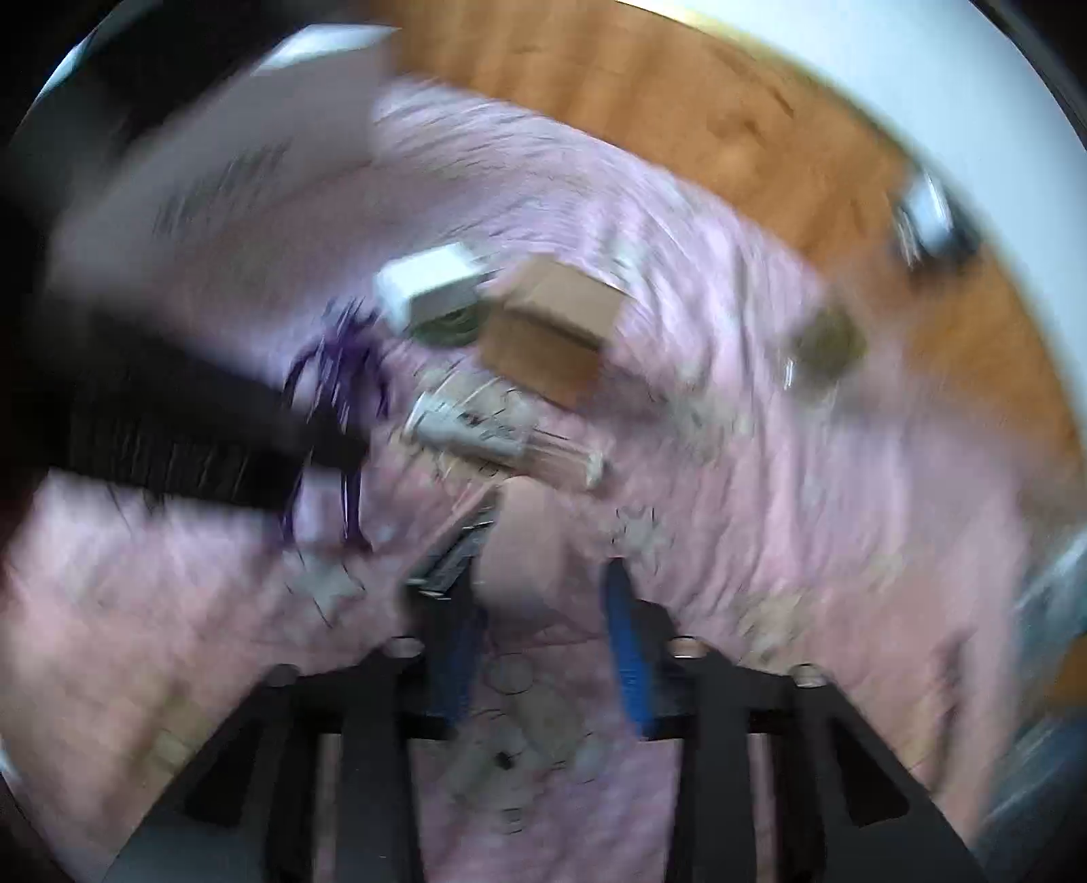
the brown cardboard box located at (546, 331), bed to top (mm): 44
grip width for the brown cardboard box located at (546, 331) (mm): 48
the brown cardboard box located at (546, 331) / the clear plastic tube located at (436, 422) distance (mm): 56
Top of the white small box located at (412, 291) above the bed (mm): 28
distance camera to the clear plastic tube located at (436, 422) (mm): 160
